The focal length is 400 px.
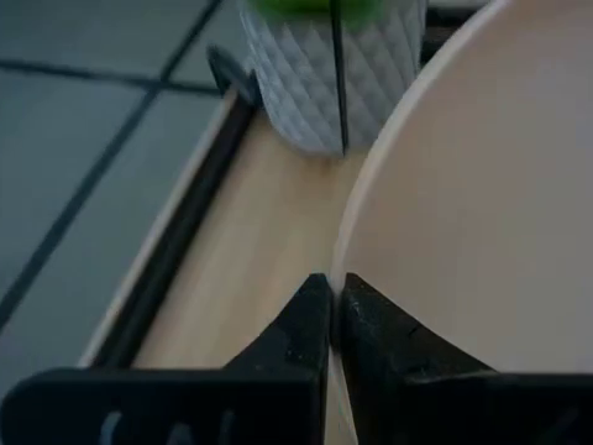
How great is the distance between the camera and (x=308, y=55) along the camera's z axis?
27.1 cm

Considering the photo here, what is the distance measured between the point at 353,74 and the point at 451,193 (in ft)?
0.619

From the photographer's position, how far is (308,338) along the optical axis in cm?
6.9

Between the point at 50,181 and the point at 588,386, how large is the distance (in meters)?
1.680

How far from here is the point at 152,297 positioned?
11.71 inches

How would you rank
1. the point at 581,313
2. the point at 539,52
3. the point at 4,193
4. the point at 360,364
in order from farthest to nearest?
the point at 4,193 → the point at 581,313 → the point at 539,52 → the point at 360,364

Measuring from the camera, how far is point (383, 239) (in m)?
0.115

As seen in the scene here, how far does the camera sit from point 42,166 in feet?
4.878

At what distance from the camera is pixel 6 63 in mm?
1900

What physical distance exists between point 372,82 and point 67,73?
75.52 inches

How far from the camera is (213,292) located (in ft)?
0.987

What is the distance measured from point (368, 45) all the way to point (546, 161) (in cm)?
18.2

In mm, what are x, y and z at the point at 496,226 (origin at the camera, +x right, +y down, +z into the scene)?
(64, 1, 127)

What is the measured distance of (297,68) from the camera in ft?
0.934

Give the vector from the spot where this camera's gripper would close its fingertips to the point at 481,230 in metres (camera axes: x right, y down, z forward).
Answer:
(0.047, -0.018, 0.016)

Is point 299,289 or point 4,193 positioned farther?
point 4,193

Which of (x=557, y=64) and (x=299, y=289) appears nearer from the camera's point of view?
(x=299, y=289)

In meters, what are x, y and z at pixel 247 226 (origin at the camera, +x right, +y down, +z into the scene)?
(-0.040, 0.004, 0.326)

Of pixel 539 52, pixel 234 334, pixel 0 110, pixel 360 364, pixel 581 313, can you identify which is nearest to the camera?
pixel 360 364

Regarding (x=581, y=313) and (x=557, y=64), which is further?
(x=581, y=313)

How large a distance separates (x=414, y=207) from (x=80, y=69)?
80.90 inches

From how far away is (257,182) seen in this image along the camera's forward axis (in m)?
0.350

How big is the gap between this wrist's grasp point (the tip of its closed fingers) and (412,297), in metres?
0.028

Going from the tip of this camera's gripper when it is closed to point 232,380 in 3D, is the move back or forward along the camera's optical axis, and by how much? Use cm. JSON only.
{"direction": "back", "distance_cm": 7.4}

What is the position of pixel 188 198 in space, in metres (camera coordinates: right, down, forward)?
(-0.092, -0.021, 0.342)

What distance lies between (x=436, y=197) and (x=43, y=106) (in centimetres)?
196.6

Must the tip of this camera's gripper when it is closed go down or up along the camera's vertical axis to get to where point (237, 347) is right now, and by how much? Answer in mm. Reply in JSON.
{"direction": "down", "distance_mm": 66}
